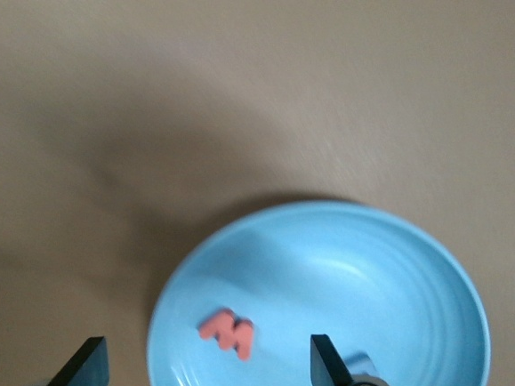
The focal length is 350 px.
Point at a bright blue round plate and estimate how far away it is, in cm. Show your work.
Position in the image: (348, 271)
Edges: (149, 332), (477, 294)
Size in pixels = √((477 - 149)² + (332 - 294)²) = 330 px
Real size ≈ 18.4 cm
Depth = focal length · real size / size in pixels = 350 · 18.4 / 330 = 19.5 cm
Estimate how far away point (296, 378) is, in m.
0.22
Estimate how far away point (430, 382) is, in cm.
21.4
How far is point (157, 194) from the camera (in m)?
0.21
